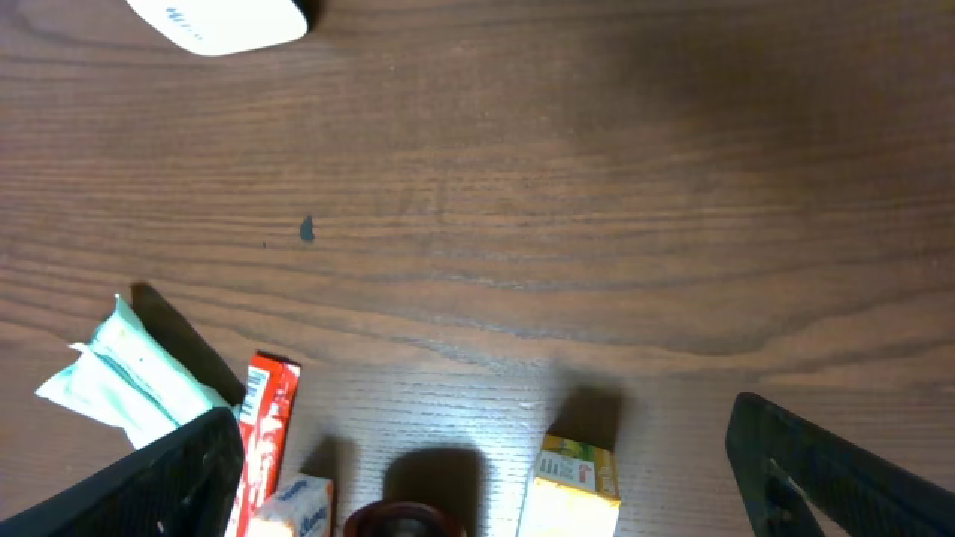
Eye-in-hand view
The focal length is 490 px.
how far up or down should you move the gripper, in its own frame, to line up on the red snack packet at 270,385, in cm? Down: 11.9cm.
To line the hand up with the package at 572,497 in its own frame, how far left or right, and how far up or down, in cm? Right: 4.3cm / down: 10.7cm.
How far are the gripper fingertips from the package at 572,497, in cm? Approximately 13.8cm.
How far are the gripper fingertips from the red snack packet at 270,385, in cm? Approximately 24.1cm.
